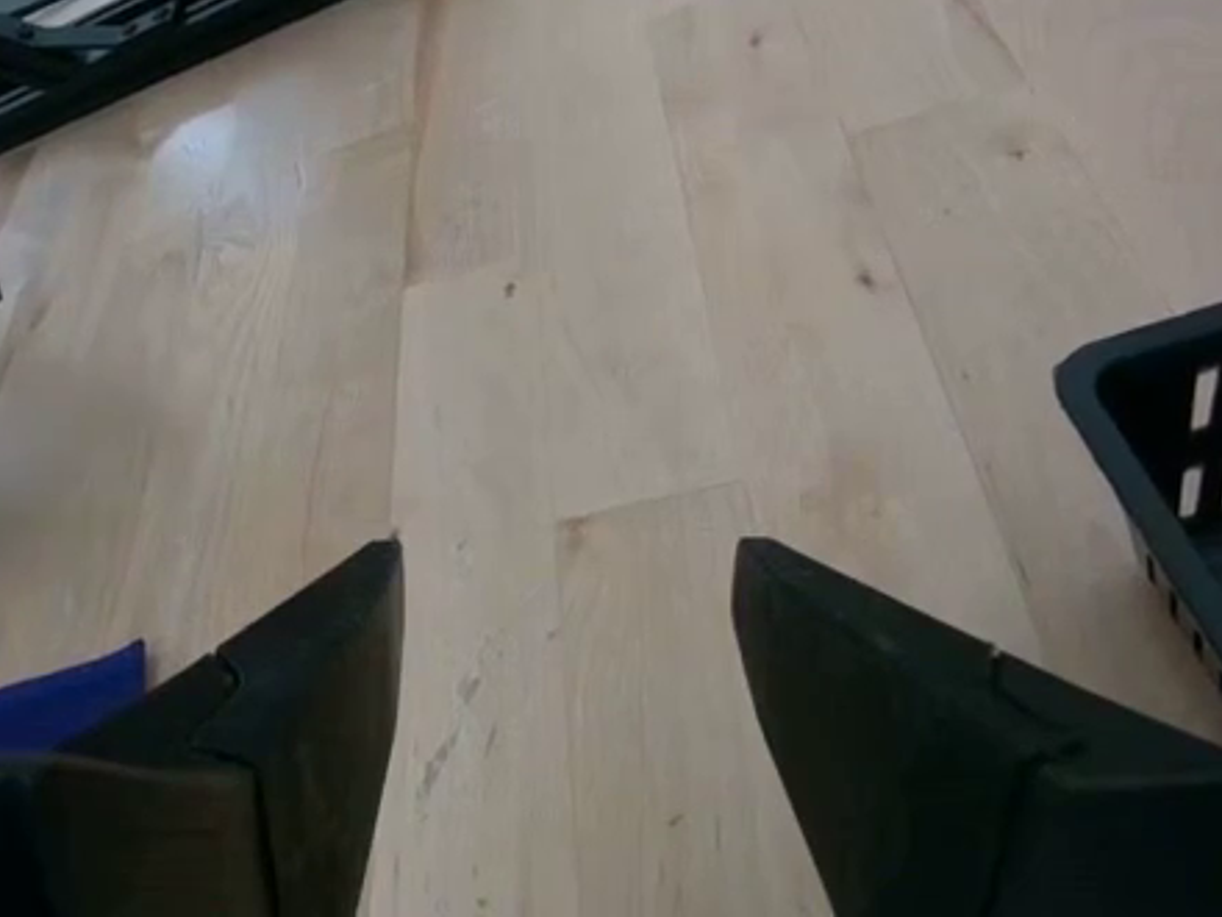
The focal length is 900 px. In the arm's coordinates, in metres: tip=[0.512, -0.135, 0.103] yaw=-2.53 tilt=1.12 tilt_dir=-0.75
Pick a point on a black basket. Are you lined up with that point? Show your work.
Black basket: at (1212, 401)
Going straight down, the gripper lands at: (719, 808)
Error right in the image ≈ 0.092 m
Error up in the image ≈ 0.037 m
Image right, in the arm's axes = (cos(yaw), sin(yaw)) = (cos(-2.53), sin(-2.53)) = (-0.819, -0.574)
Image up, in the arm's axes = (-sin(yaw), cos(yaw)) = (0.574, -0.819)
Move = error right × image right + error up × image up = 0.092 × (-0.819, -0.574) + 0.037 × (0.574, -0.819) = (-0.054, -0.083) m
New position = tip + move = (0.512, -0.135) + (-0.054, -0.083) = (0.458, -0.218) m
Distance to move = √((-0.054)² + (-0.083)²) = 0.099 m
Lined up (within 0.02 m)? 0.099 ≥ 0.02, so no
